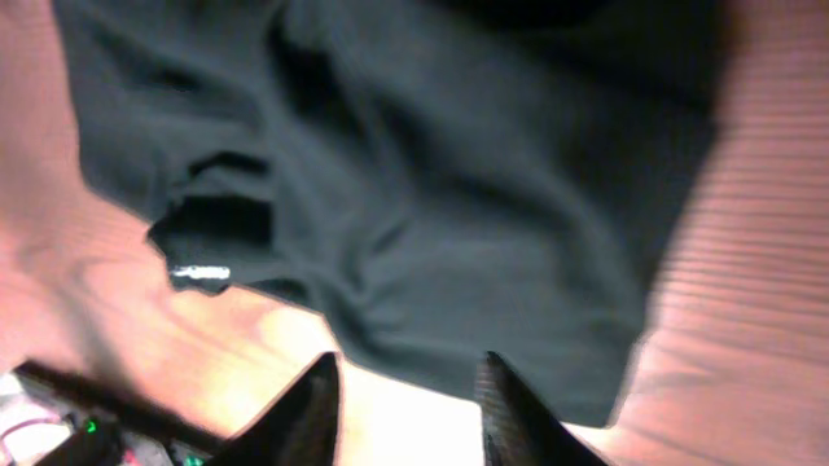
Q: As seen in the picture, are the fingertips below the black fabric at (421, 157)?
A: Yes.
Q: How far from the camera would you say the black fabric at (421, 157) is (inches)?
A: Around 6.0 inches.
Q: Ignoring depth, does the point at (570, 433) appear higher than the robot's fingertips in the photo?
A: No.
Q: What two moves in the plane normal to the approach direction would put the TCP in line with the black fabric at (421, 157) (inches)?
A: 0.1 inches to the right, 1.3 inches up.
